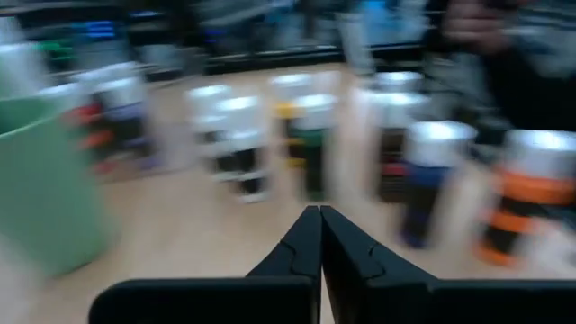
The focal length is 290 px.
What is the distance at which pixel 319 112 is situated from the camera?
24.2cm

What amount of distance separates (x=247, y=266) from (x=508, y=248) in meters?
0.192

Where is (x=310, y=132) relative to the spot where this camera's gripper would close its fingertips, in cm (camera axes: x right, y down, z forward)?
(0.7, -4.7, 13.8)

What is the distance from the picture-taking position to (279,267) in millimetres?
62

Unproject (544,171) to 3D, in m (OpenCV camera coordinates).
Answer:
(0.150, 0.004, 0.171)

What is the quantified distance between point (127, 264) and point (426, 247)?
0.797ft

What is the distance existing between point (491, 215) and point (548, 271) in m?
0.075

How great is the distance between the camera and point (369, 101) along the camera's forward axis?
0.524 m

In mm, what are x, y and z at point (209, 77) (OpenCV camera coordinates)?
(-188, -202, 673)

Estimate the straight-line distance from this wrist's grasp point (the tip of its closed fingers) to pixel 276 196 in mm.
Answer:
199

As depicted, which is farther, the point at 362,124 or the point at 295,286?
the point at 362,124

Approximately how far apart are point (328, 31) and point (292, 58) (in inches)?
4.24

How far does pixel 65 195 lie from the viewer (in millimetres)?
206

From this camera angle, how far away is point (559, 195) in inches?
6.82

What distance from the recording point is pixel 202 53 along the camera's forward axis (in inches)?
26.67

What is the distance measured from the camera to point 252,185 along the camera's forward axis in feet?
0.916

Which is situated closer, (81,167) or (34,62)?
(81,167)

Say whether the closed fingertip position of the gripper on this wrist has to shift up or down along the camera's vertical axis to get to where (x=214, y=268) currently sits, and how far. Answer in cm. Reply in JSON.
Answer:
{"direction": "down", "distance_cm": 6.4}

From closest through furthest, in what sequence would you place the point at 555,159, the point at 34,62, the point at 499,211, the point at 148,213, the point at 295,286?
the point at 295,286 < the point at 555,159 < the point at 499,211 < the point at 148,213 < the point at 34,62

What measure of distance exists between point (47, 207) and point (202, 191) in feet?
0.459

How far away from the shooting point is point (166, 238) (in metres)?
0.263

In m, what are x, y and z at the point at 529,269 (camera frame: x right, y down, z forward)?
(0.185, 0.081, 0.223)

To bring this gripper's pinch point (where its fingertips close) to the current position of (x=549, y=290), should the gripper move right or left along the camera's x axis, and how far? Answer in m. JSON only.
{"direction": "right", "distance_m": 0.021}

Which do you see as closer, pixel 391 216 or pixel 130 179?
pixel 391 216

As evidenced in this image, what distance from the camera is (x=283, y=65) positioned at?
0.707m

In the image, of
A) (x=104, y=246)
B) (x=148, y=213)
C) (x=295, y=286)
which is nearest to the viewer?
(x=295, y=286)

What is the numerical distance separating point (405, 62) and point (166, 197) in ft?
2.180
